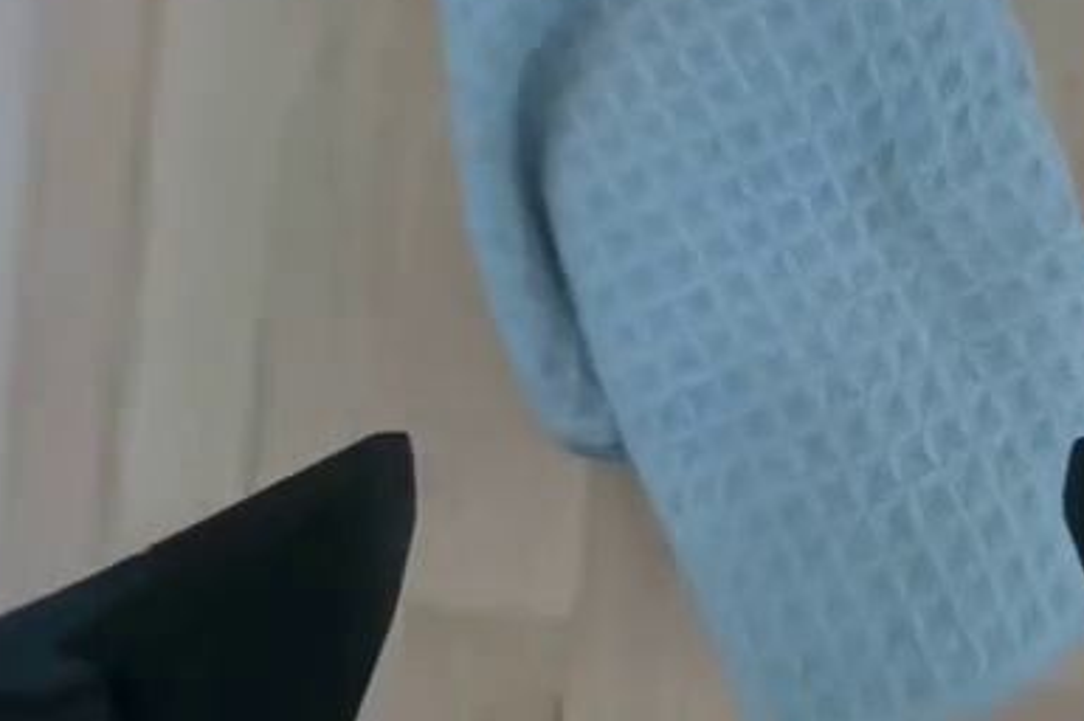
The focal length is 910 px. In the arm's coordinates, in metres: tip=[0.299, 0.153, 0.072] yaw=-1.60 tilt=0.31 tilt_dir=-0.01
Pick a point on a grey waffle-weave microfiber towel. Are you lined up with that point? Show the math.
Grey waffle-weave microfiber towel: at (798, 277)
Spot straight below the gripper: (734, 416)
Error right in the picture ≈ 0.011 m
Error up in the picture ≈ 0.025 m
Picture right, in the arm's axes = (cos(yaw), sin(yaw)) = (cos(-1.60), sin(-1.60)) = (-0.029, -1.000)
Picture up, in the arm's axes = (-sin(yaw), cos(yaw)) = (1.000, -0.029)
Move = error right * picture right + error up * picture up = 0.011 * (-0.029, -1.000) + 0.025 * (1.000, -0.029) = (0.025, -0.012) m
New position = tip + move = (0.299, 0.153) + (0.025, -0.012) = (0.324, 0.141) m
Length of the move = sqrt(0.025^2 + (-0.012)^2) = 0.028 m
Lined up (within 0.02 m)? 0.028 >= 0.02, so no
